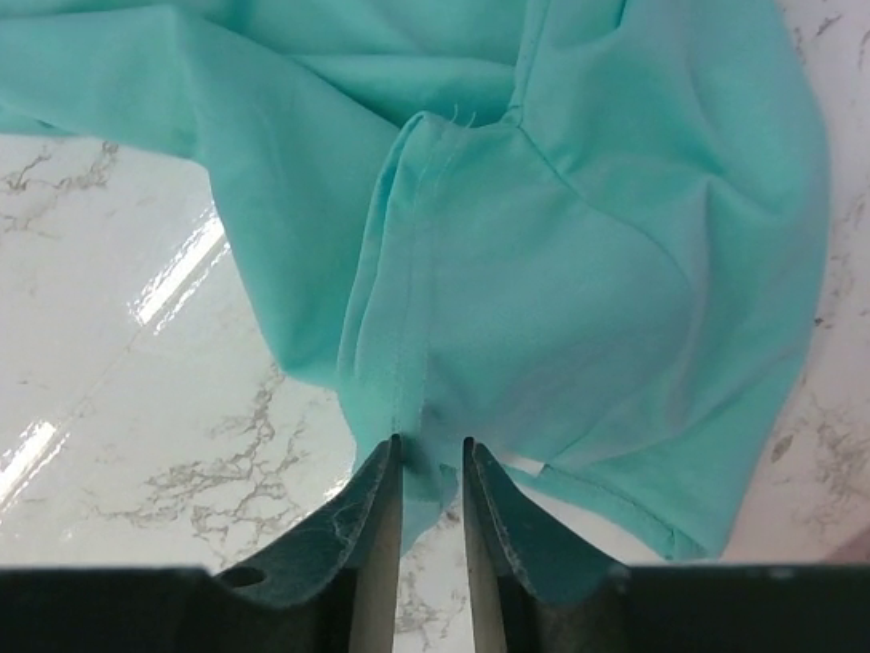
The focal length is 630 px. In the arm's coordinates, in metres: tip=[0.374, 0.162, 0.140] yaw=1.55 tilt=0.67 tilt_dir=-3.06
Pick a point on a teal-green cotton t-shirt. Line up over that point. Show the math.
Teal-green cotton t-shirt: at (525, 215)
Going straight down, the gripper lands at: (442, 414)
Gap right in the picture: about 0.027 m
Gap up in the picture: about 0.061 m
Picture right, in the arm's axes = (cos(yaw), sin(yaw)) = (cos(1.55), sin(1.55)) = (0.021, 1.000)
Picture up, in the arm's axes = (-sin(yaw), cos(yaw)) = (-1.000, 0.021)
Move = gap right * picture right + gap up * picture up = 0.027 * (0.021, 1.000) + 0.061 * (-1.000, 0.021) = (-0.060, 0.028) m
Target = tip + move = (0.374, 0.162) + (-0.060, 0.028) = (0.314, 0.190) m
Distance to move = sqrt((-0.060)^2 + 0.028^2) = 0.066 m
Lined up before the move (within 0.02 m)? 0.066 >= 0.02, so no
